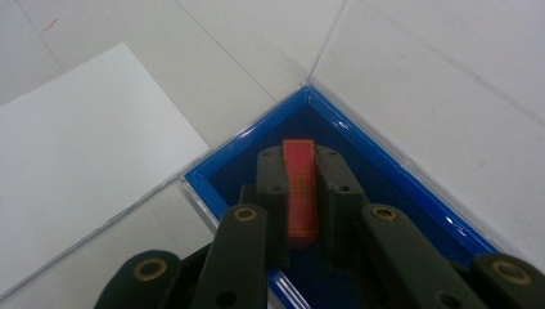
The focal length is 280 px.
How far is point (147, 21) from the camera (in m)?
0.198
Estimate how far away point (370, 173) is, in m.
0.134
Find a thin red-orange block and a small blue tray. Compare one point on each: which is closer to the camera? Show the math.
Thin red-orange block: at (300, 193), depth ~ 9.4 cm
Small blue tray: at (397, 187), depth ~ 13.0 cm
Comparison: 9.4 < 13.0
Closer to the camera: thin red-orange block
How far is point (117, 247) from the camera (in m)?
0.134
